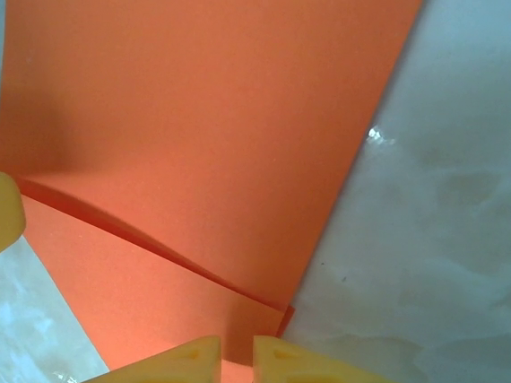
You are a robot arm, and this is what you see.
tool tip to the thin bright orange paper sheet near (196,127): 5.9 centimeters
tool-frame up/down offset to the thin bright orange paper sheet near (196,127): 5.6 centimeters up
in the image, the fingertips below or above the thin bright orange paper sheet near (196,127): below
